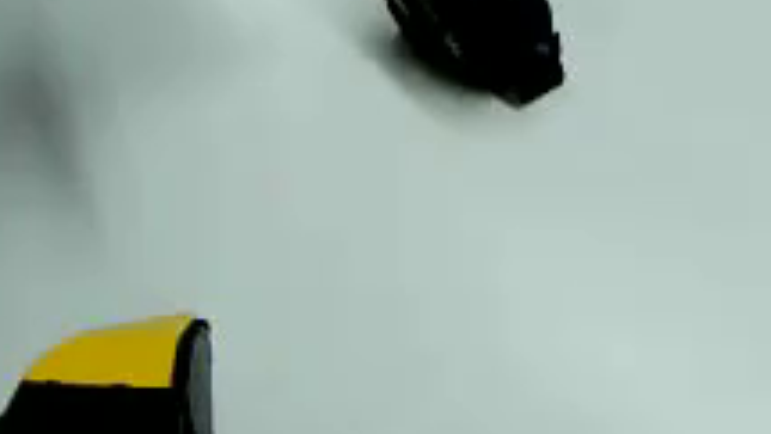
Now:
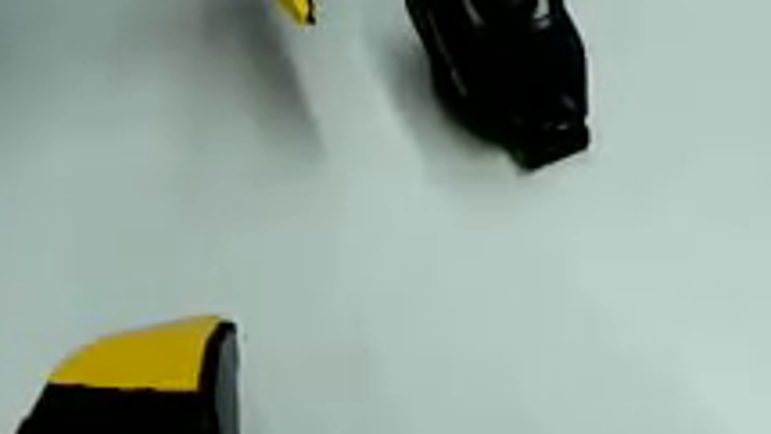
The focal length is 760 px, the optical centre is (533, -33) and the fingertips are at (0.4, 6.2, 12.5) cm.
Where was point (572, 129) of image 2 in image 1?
[549, 70]
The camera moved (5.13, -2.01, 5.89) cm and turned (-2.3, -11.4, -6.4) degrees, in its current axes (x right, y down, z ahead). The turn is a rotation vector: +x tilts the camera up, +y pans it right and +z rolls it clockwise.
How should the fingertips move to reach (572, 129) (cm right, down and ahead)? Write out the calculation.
Same point in image 1: (549, 70)
Lens distortion: small
Without the rotation = (549, 70) rotated by (2.3, 11.4, 6.4) degrees = (692, 51)
Disparity in x = 692 - 572 = 120 px
Pixels from centre = 692 - 533 = 159 px
Depth = (focal length × move right - pixels from centre × move ahead) / disparity = (760 × 5.13 - 159 × 5.89) / 120 = (3898.8 - 936.51) / 120 = 2962.29 / 120 = 24.7 cm
Right of the camera = (x - centre x) × depth / focal length = (572 - 533) × 24.7 / 760 = 1.3 cm
Down from the camera = (y - centre y) × depth / focal length = (129 - (-33)) × 24.7 / 760 = 5.3 cm
From the fingertips = (right, down, depth) - fingertips = (1.3, 5.3, 24.7) - (0.4, 6.2, 12.5) = (0.9, -0.9, 12.2) cm
Between the fingers? no
